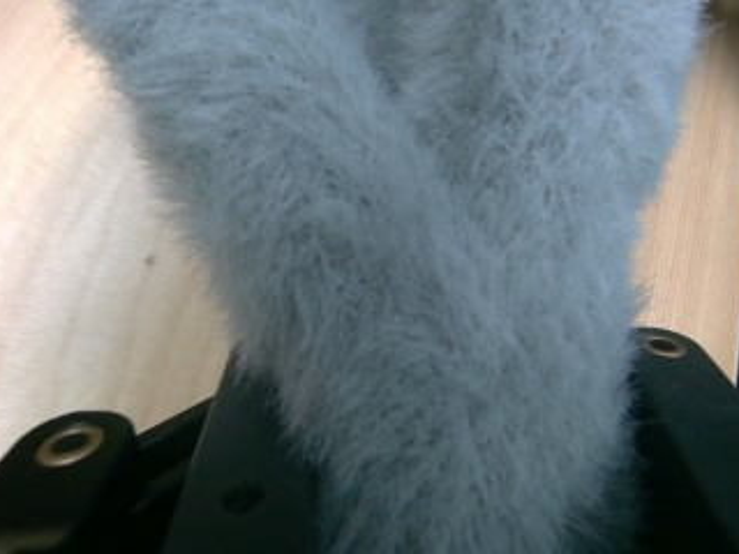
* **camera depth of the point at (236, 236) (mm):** 66
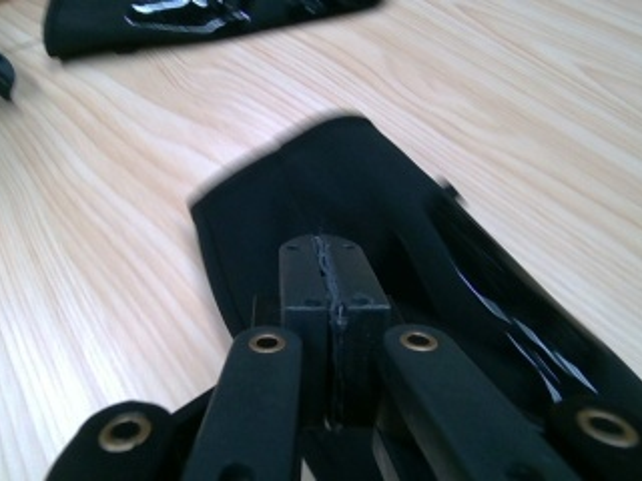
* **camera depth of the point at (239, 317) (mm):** 145
